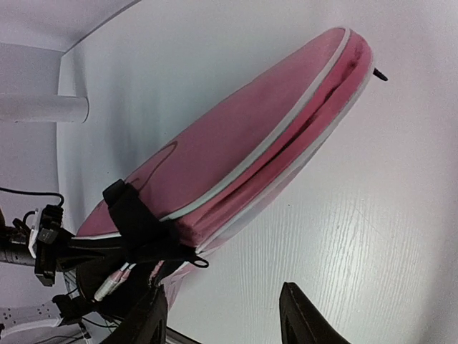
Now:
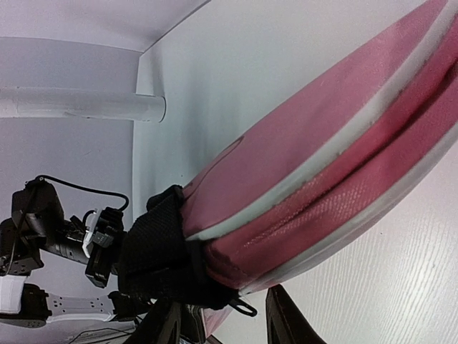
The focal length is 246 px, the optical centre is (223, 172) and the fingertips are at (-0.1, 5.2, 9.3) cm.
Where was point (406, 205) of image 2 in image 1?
[307, 179]
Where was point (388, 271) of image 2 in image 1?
[300, 236]
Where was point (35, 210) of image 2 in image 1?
out of view
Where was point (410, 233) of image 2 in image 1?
[313, 202]
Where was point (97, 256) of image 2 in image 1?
[43, 255]
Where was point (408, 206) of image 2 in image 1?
[309, 179]
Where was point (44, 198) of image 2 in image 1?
out of view
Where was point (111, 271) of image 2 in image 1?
[56, 268]
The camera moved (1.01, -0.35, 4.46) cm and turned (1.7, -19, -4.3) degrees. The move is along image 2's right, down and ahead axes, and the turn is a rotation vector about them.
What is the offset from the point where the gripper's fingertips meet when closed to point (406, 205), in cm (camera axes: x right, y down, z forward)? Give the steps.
Same point in image 1: (307, 179)
Lens distortion: too large to triangulate
Estimated depth ≈ 19.1 cm
Right of the camera ≈ 17.5 cm
Down from the camera ≈ 3.2 cm
From the fingertips = (right, down, depth) - fingertips = (17.5, 3.2, 19.1) - (-0.1, 5.2, 9.3) = (17.6, -2.0, 9.8) cm
Is that point where the fingertips would close? no
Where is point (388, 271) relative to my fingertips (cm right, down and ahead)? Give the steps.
Same point in image 1: (300, 236)
Lens distortion: too large to triangulate
Estimated depth ≈ 20.0 cm
Right of the camera ≈ 16.9 cm
Down from the camera ≈ 10.2 cm
From the fingertips = (right, down, depth) - fingertips = (16.9, 10.2, 20.0) - (-0.1, 5.2, 9.3) = (17.0, 5.0, 10.7) cm
Is that point where the fingertips would close? no
